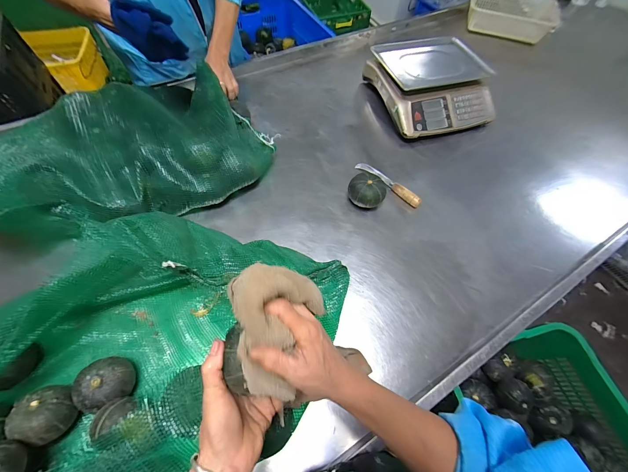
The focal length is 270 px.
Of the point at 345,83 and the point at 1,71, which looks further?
the point at 1,71

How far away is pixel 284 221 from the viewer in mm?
667

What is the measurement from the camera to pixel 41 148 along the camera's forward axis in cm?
60.9

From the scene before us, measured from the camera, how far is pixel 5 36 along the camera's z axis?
54.18 inches

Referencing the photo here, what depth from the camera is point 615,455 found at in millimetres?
714

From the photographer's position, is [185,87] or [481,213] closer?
[481,213]

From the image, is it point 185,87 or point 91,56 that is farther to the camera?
point 91,56

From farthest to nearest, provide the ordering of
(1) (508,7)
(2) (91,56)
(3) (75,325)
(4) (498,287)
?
1. (2) (91,56)
2. (1) (508,7)
3. (4) (498,287)
4. (3) (75,325)

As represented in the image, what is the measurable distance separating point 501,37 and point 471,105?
601 mm

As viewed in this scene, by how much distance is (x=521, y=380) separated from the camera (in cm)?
71.6

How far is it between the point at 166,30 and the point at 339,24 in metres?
1.60

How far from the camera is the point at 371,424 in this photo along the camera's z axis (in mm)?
287

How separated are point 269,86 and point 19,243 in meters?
0.80

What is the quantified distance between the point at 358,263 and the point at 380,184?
205 mm

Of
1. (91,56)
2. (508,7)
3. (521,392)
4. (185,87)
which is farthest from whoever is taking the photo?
(91,56)

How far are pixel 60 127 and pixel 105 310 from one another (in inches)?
17.86

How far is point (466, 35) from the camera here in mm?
1158

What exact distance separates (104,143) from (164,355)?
494 millimetres

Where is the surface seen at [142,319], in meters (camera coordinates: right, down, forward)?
(-0.346, 0.168, 0.543)

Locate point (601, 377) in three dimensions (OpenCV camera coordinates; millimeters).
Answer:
(758, 372, 709)

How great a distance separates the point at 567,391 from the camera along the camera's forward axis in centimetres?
80.1

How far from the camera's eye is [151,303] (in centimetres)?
55.5

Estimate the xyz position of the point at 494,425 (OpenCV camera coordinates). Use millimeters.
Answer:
(193, 202, 288)
